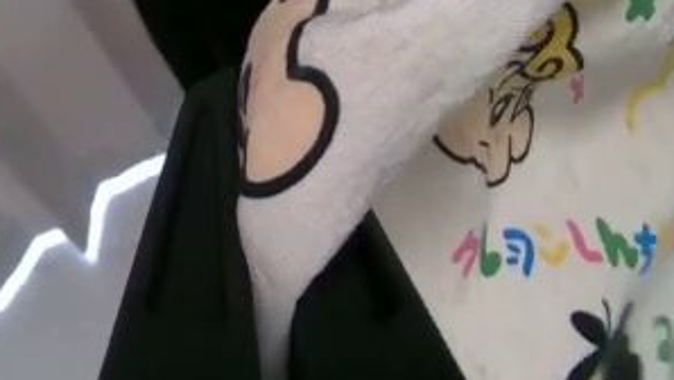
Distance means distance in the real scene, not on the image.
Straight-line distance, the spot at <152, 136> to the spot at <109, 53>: 198 millimetres.
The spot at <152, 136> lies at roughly 1295 millimetres from the camera.
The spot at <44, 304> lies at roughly 1183 millimetres from the camera.
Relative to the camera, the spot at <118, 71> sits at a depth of 1183 millimetres.
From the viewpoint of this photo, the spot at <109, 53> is 1150 millimetres away.
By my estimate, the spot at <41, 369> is 1126 millimetres from the camera.
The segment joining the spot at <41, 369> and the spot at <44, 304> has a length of 112 millimetres.
